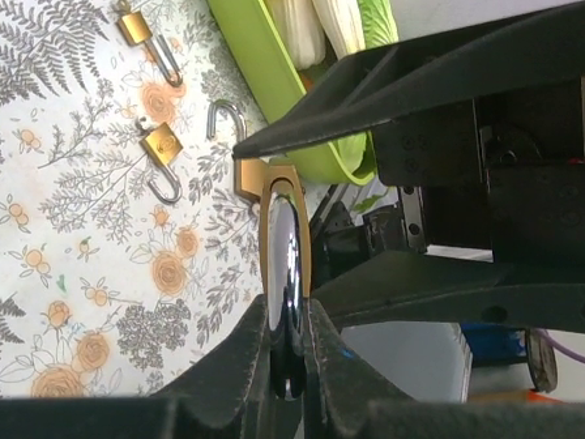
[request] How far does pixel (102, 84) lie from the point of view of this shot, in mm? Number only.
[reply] 464
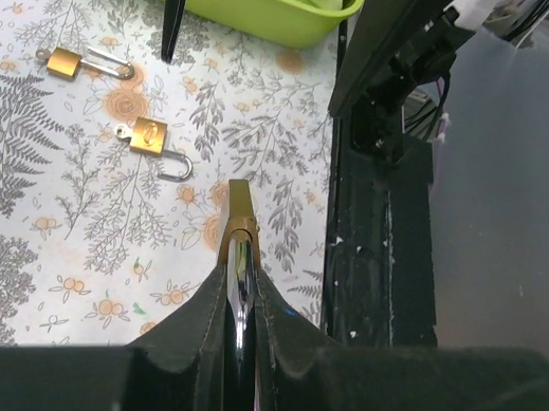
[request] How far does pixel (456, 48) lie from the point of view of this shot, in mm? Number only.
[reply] 452
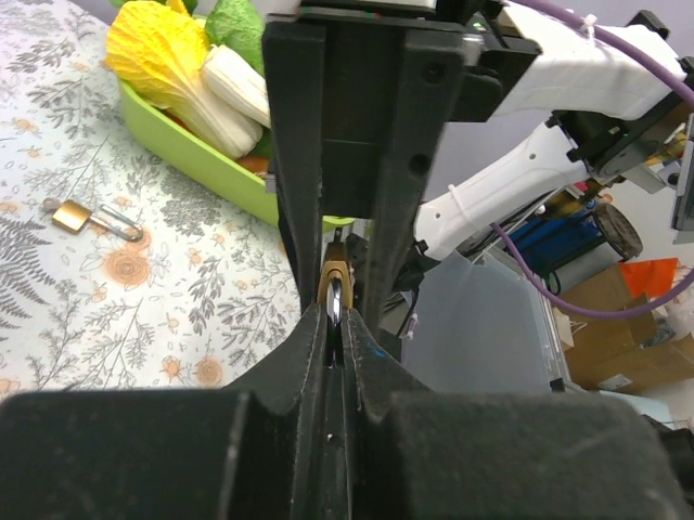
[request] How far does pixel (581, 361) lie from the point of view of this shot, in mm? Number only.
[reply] 2015
